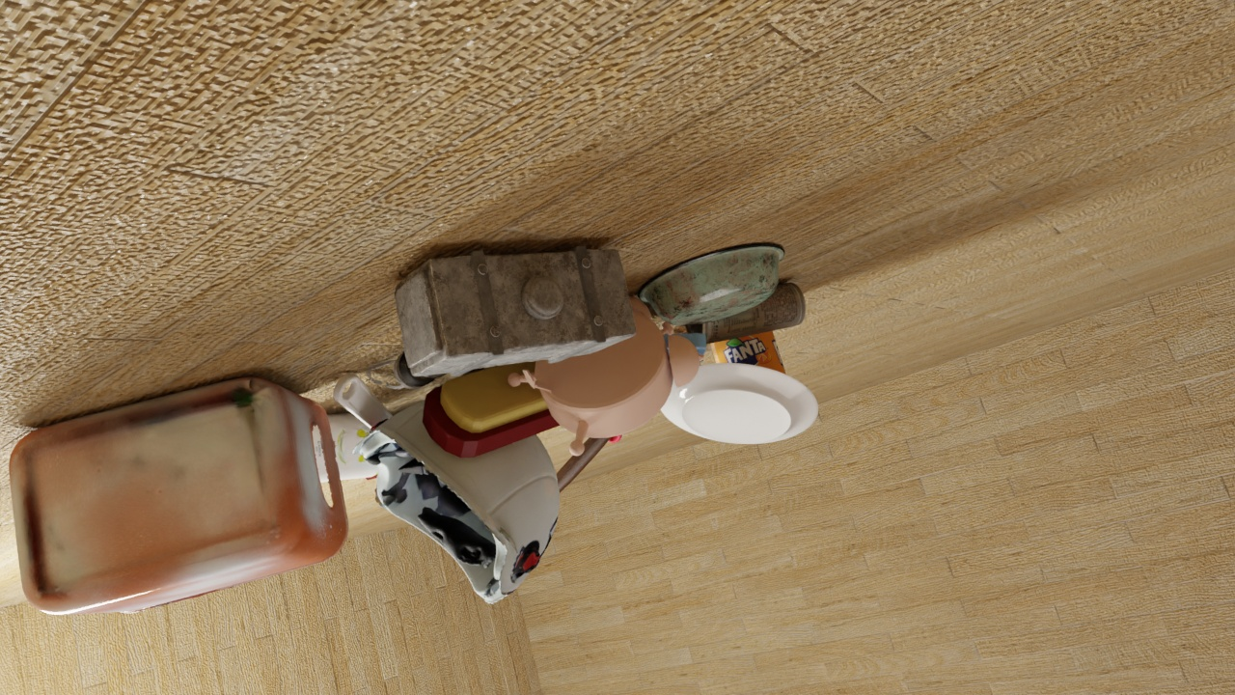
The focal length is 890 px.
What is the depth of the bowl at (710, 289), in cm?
91.7
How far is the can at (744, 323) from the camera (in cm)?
103.1
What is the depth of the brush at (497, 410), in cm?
91.2
